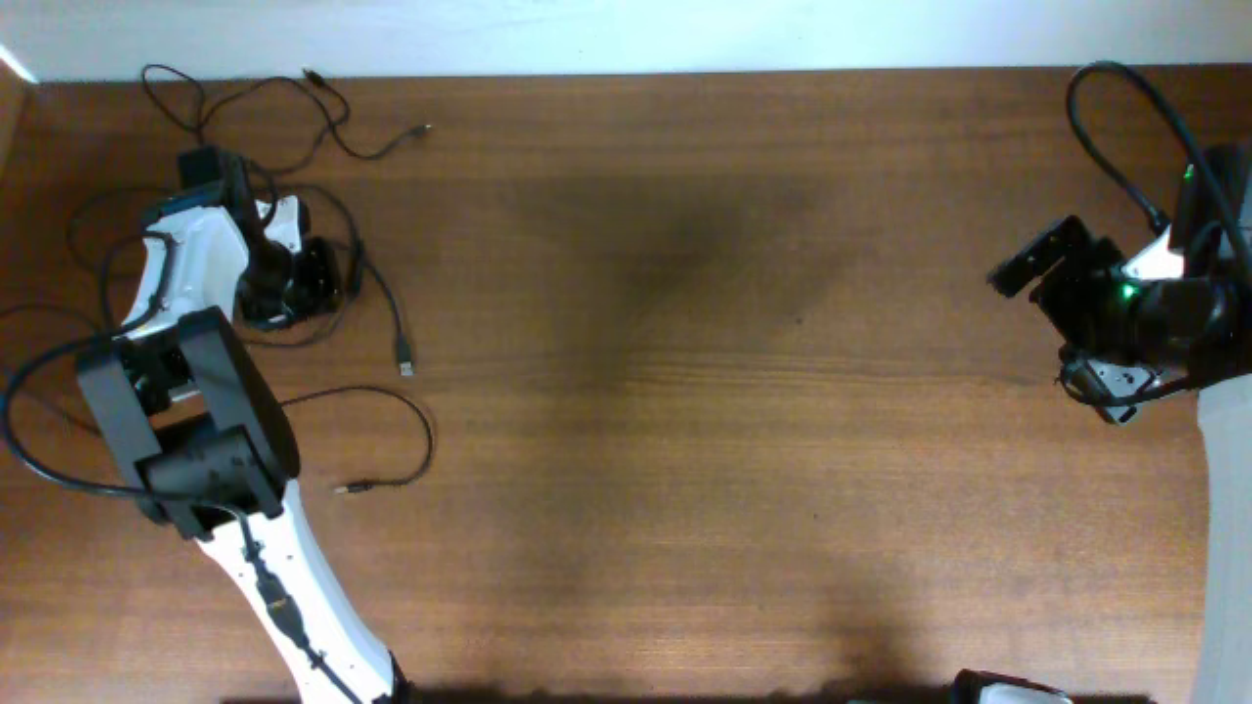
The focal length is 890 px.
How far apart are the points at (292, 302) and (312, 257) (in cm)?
5.1
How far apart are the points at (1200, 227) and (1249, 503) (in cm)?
17.1
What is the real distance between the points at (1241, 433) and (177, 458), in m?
0.59
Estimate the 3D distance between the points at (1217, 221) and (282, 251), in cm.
74.6
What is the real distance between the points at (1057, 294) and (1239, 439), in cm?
18.6
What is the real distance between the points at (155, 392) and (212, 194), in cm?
20.3
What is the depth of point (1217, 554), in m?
0.43
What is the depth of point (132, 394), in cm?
55.1
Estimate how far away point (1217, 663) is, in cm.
41.3
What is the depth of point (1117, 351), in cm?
56.5
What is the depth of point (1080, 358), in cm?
60.2
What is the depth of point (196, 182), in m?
0.80
